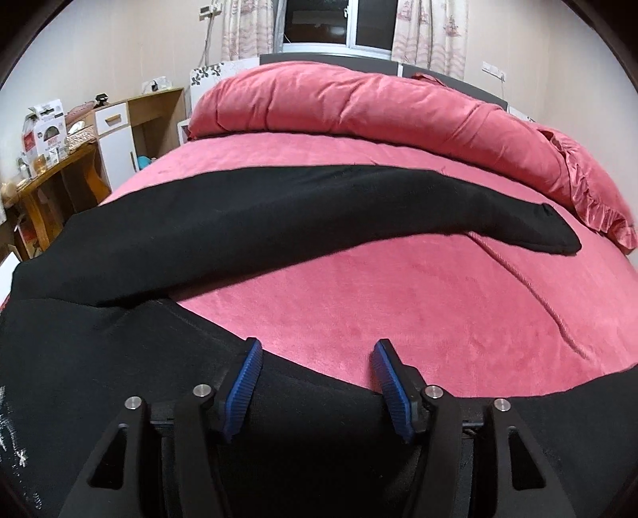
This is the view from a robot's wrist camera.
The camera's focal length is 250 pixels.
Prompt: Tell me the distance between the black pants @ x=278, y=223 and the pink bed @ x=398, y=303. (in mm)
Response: About 94mm

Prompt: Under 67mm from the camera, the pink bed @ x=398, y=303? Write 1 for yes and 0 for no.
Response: 0

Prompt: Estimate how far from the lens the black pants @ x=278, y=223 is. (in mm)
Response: About 159mm

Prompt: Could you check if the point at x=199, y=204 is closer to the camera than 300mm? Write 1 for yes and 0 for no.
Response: 1

